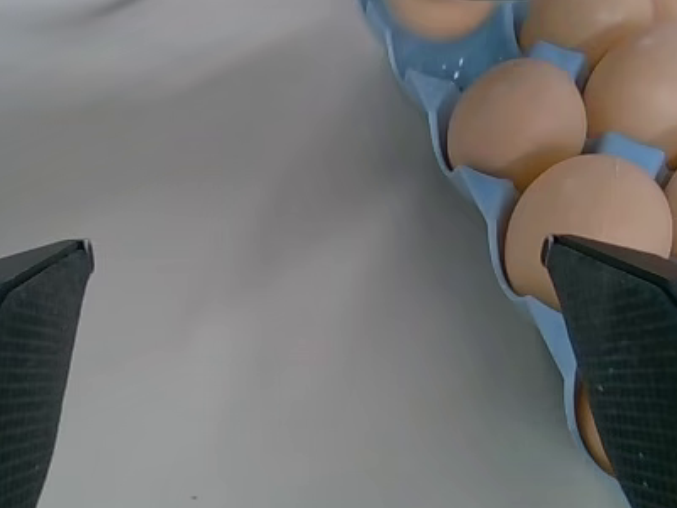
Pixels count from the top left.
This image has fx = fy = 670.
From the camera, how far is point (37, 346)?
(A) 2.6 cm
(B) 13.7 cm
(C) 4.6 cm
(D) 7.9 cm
(D)

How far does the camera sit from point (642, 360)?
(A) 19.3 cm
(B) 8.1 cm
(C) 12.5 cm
(B)

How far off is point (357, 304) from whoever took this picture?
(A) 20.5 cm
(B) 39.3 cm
(A)

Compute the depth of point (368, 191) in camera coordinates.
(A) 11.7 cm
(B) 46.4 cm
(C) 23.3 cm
(C)

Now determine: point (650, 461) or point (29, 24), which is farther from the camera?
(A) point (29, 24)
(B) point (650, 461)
(A)

